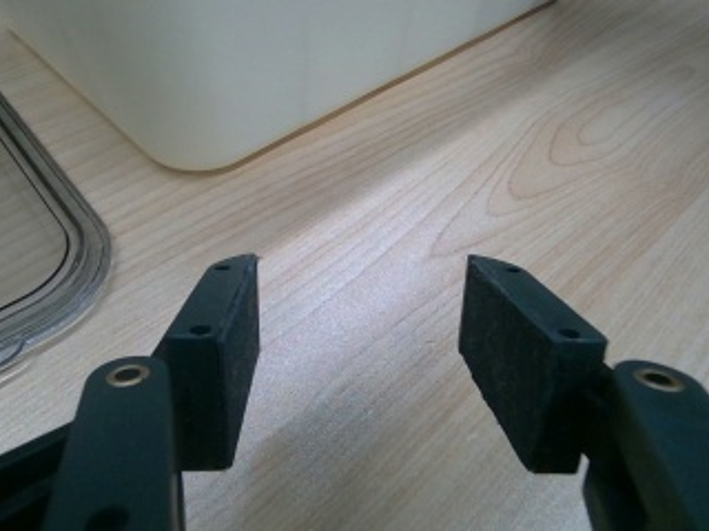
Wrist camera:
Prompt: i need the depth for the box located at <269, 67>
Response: 15.9 centimeters.

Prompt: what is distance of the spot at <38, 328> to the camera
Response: 12.8 centimeters.

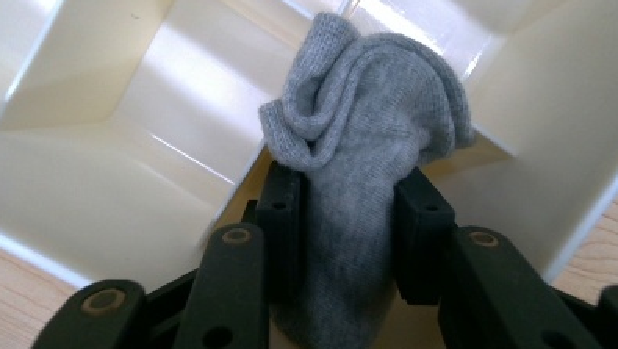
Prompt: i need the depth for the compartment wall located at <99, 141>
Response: 11.2 centimeters.

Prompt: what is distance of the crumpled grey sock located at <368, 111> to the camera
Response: 8.1 centimeters.

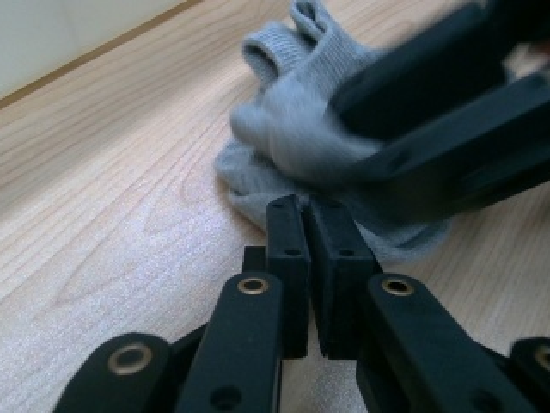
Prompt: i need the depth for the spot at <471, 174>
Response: 7.9 centimeters.

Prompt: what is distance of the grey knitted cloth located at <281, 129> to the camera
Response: 9.5 centimeters.

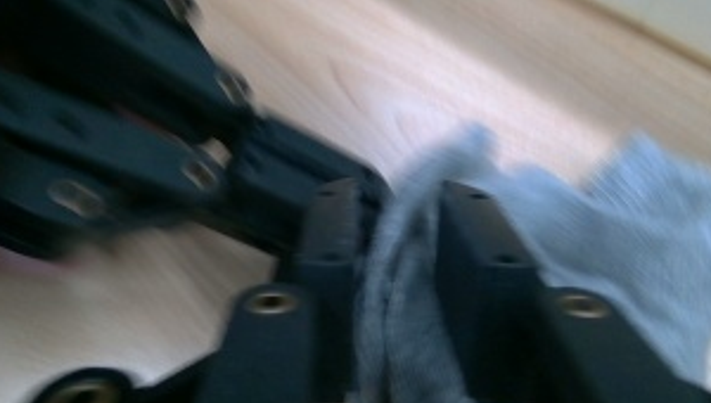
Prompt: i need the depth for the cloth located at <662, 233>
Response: 11.0 centimeters.

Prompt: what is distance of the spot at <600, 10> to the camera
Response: 18.0 centimeters.

